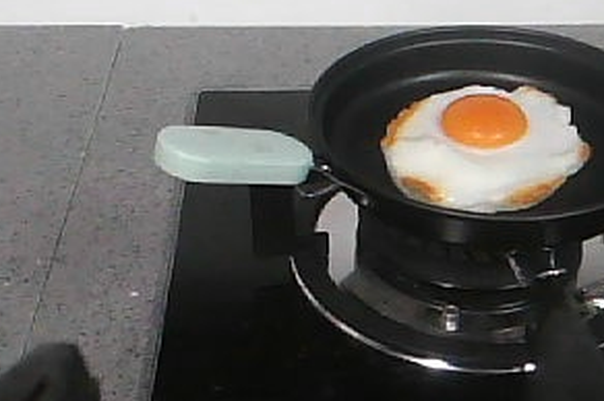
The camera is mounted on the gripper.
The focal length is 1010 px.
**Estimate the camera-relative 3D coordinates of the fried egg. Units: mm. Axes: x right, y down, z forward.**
[65, -19, 453]

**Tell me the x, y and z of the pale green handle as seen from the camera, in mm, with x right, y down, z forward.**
[-47, -13, 373]

